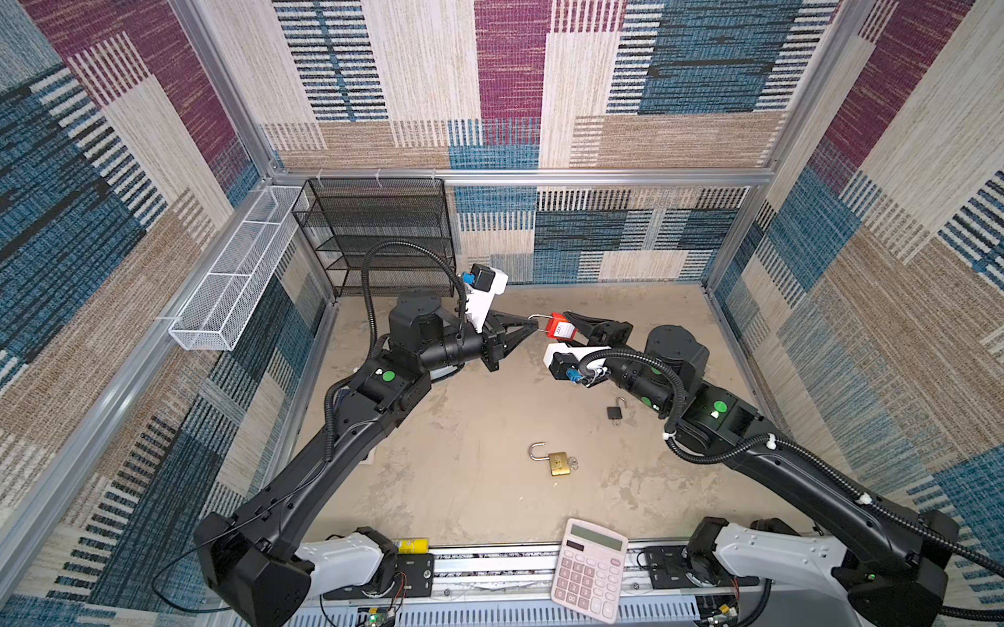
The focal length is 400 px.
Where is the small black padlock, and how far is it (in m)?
(610, 414), 0.955 m
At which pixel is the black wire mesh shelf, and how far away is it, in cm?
(343, 216), 106.2 cm
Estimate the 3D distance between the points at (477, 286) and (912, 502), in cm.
80.2
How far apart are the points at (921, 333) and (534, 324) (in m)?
0.622
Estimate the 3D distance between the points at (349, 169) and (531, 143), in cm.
44.1
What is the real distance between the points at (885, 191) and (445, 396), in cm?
96.4
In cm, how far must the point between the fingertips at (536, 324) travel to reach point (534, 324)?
0.7
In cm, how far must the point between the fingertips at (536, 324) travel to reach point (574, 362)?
8.7
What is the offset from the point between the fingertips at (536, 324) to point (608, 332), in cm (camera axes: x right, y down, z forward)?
9.6, 1.1, -8.1
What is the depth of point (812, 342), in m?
0.873
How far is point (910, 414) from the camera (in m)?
0.657
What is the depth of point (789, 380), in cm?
94.7
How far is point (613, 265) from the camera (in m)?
1.236
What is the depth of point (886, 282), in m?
0.694
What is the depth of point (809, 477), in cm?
43.7
